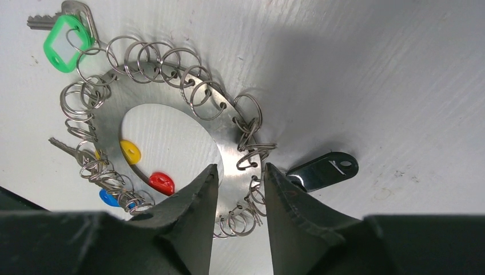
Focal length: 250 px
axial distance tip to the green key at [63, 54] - 6.5 centimetres.
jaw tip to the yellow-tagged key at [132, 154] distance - 10.1 centimetres.
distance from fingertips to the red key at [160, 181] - 9.1 centimetres.
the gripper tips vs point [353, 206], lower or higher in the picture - Higher.
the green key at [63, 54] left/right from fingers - 11.7 centimetres to the left.
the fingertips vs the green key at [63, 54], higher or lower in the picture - Lower.
